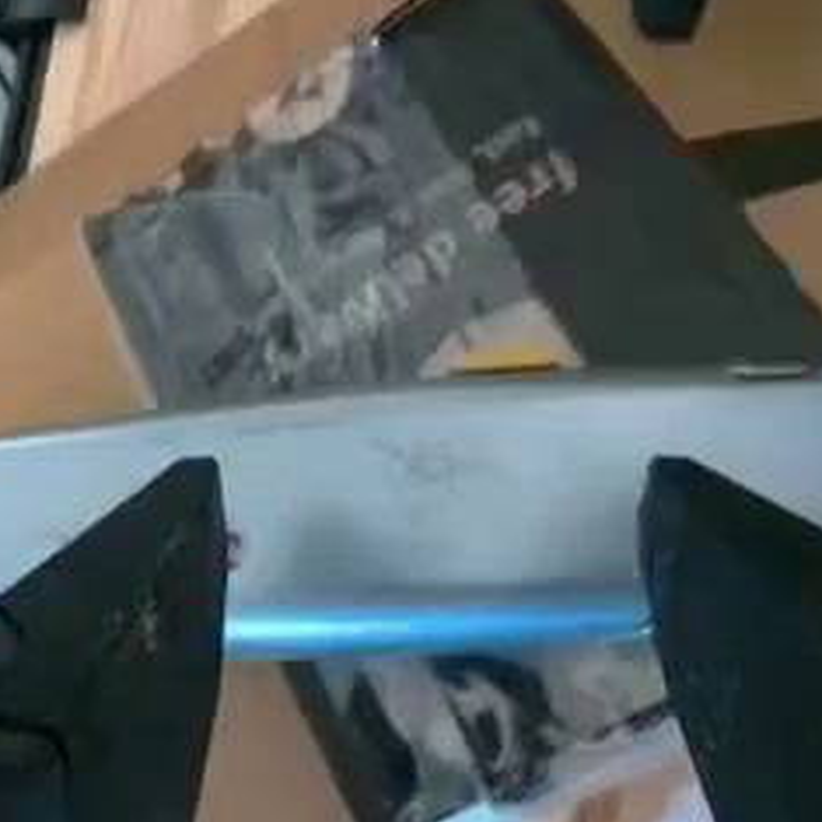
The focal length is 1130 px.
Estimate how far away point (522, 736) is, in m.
0.13
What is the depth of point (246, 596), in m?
0.13
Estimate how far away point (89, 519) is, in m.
0.14
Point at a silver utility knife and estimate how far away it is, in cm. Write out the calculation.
Pixel: (355, 533)
Edge pixels: (396, 388), (412, 647)
Apparent size = sqrt((412 - 396)^2 + (647 - 388)^2) = 259 px
Real size: about 3.0 cm
Depth = focal length * real size / apparent size = 1130 * 3.0 / 259 = 13.1 cm
